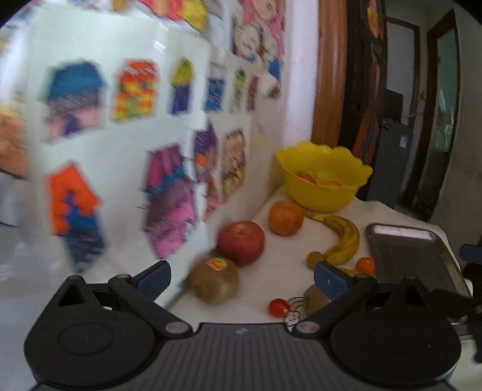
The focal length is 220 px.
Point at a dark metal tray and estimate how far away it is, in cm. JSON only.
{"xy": [413, 256], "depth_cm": 34.2}
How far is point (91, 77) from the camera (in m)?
0.098
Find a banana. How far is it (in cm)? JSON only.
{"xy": [343, 240], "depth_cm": 35.4}
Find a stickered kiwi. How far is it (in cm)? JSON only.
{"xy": [215, 280], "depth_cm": 24.6}
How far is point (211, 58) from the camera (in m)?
0.201
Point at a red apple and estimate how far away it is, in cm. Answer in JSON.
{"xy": [241, 242], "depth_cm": 30.3}
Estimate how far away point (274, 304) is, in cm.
24.6
